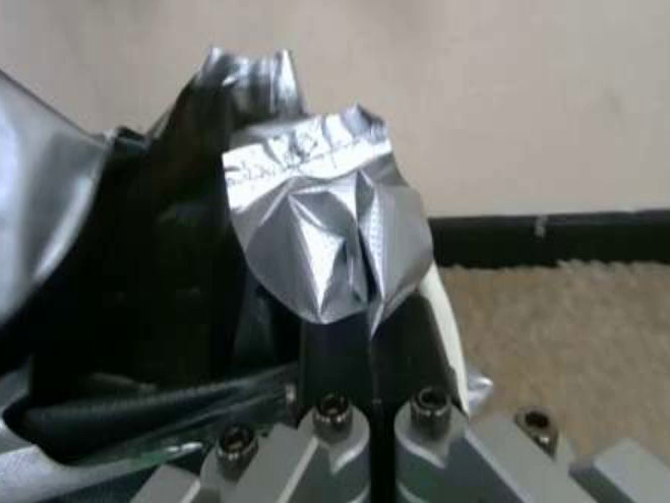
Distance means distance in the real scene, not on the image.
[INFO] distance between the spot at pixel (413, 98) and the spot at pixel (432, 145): 1.9 inches
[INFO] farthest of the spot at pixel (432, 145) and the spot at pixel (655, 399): The spot at pixel (432, 145)
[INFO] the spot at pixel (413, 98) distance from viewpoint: 18.4 inches
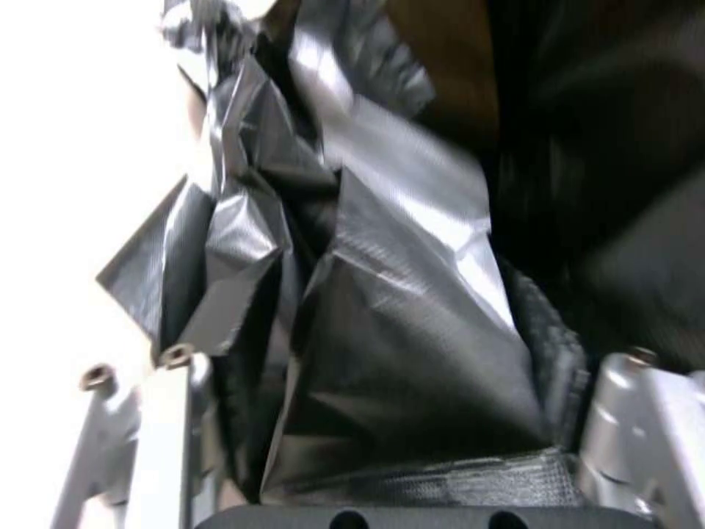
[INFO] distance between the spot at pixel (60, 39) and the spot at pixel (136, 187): 3.3 inches
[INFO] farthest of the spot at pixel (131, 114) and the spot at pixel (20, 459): The spot at pixel (131, 114)
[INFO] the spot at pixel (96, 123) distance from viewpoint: 9.0 inches
